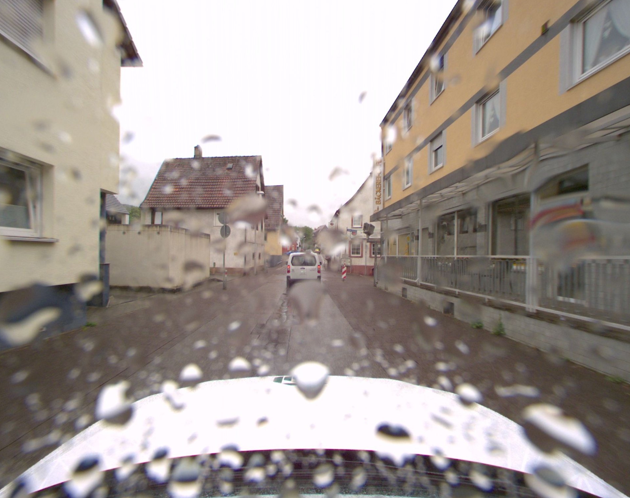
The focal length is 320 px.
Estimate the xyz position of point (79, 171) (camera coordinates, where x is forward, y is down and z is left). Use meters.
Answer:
(5.81, -1.45, 4.48)

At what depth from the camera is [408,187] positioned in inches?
610

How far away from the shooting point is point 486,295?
6.73m

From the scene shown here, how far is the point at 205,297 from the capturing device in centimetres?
1119

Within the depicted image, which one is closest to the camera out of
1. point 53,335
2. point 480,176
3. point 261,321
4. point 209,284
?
point 53,335

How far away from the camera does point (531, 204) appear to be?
553 cm

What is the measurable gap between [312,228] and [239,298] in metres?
10.5

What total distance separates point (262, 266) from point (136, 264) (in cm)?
1809

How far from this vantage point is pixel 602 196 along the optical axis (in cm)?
585

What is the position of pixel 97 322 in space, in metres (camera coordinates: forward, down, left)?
(6.35, 1.51, 4.55)

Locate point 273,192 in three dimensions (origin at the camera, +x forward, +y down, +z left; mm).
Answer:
(43524, -7621, 5789)

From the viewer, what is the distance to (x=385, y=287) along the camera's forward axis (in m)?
14.0

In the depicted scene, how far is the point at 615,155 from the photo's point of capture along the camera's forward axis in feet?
18.5

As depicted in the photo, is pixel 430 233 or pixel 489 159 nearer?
pixel 489 159

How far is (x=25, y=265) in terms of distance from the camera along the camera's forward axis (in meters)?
4.63

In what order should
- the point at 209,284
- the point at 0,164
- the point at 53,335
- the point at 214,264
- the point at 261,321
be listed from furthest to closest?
the point at 214,264 → the point at 209,284 → the point at 261,321 → the point at 53,335 → the point at 0,164

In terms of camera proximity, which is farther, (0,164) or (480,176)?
(480,176)

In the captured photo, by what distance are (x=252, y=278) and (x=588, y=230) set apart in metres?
18.4

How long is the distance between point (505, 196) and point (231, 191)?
2028cm

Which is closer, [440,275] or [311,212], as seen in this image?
[440,275]

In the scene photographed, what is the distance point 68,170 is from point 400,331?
6.88 m

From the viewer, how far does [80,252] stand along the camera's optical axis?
5.84 meters

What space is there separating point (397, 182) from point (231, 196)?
13145 millimetres
